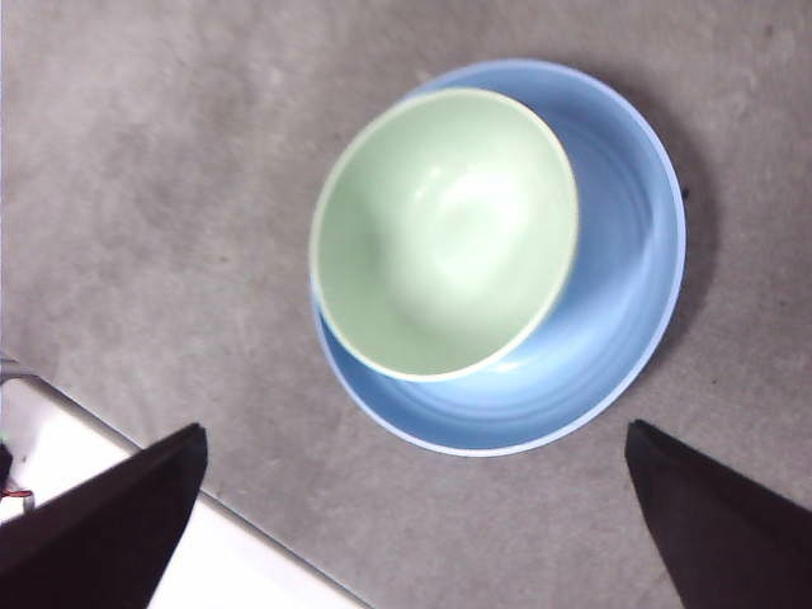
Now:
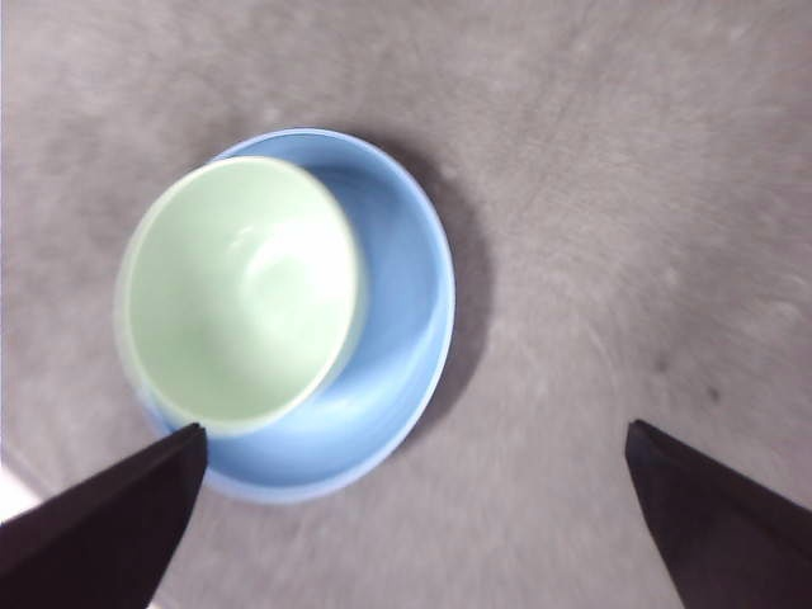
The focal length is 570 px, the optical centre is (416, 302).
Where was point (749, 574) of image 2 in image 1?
on the gripper
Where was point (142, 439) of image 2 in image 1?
[206, 374]
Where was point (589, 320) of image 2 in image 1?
hidden
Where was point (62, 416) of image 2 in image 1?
[141, 373]
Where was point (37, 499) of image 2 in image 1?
[128, 450]
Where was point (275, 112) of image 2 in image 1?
[275, 73]
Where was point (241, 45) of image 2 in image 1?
[241, 29]
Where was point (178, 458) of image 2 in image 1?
on the gripper
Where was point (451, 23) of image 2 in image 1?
out of view
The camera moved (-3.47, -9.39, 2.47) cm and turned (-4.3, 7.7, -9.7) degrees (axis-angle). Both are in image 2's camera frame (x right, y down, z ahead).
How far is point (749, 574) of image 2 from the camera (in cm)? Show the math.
Match in image 1: it moves with the camera, so can't triangulate
Depth by eye: about 8.4 cm
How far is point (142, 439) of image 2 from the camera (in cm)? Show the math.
Match in image 1: (206, 374)
Lens distortion: small
Without the rotation = (206, 374) rotated by (4.3, -7.7, 9.7) degrees = (109, 289)
Parallax in y = 289 - 439 = -150 px
Pixels from centre = 289 - 302 = -13 px
Depth = (focal length * move down - pixels from centre * move ahead) / parallax = (570 * (-9.39) - (-13) * 2.47) / (-150) = (-5352.3 - (-32.11)) / (-150) = -5320.19 / (-150) = 35.5 cm
